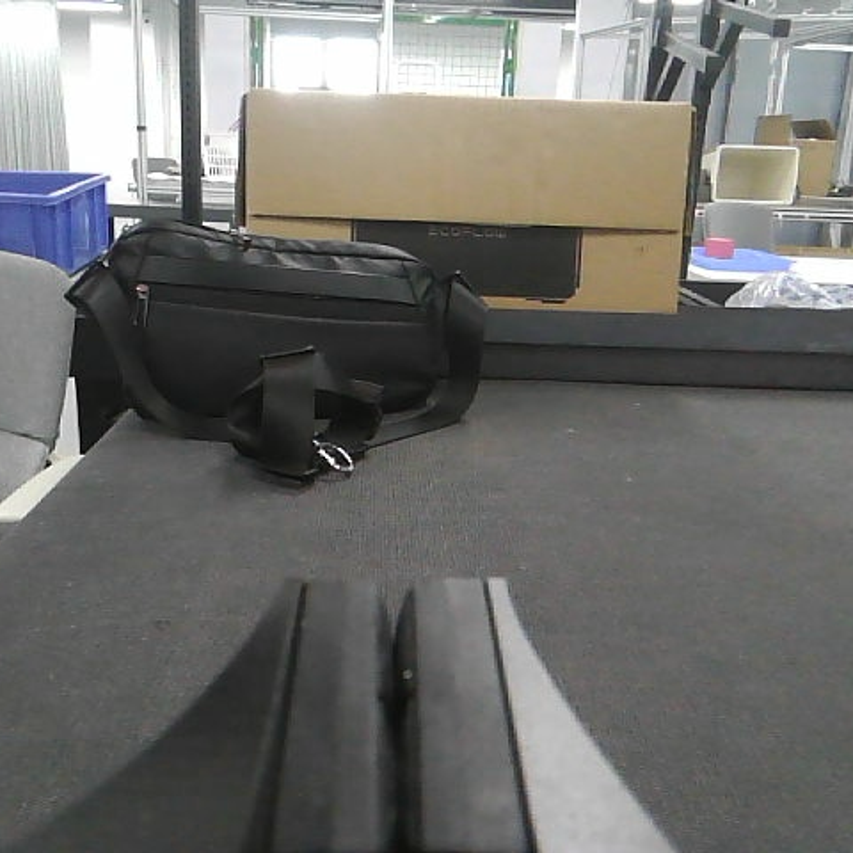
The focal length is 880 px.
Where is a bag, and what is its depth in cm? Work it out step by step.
Pixel: (214, 368)
Edges: (102, 335), (477, 377)
Apparent span = √((477 − 102)² + (377 − 335)²) = 377 px
Actual span ≈ 31.8 cm
Depth = focal length × actual span ÷ apparent span = 880 × 31.8 ÷ 377 = 74.2 cm
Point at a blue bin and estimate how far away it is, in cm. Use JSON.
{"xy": [39, 214], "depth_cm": 139.5}
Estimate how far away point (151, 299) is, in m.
0.738
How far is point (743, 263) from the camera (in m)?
2.055
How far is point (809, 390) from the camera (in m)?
0.908
